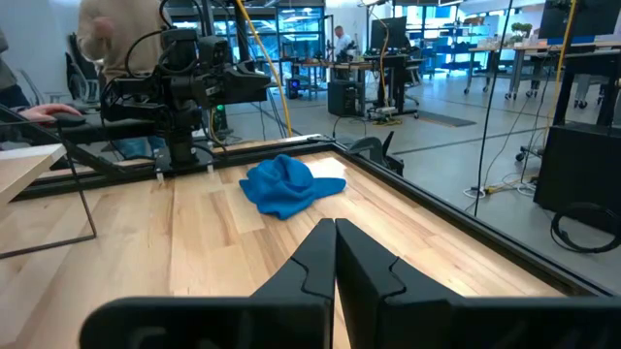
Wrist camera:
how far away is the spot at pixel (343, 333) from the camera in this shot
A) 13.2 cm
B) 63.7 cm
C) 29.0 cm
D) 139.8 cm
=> C
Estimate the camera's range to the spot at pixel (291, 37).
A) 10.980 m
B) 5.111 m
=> B
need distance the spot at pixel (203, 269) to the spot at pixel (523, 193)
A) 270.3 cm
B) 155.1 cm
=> A
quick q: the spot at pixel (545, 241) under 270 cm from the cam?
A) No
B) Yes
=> B
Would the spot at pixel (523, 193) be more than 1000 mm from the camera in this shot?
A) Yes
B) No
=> A
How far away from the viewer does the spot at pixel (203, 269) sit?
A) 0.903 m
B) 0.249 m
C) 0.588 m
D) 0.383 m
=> D
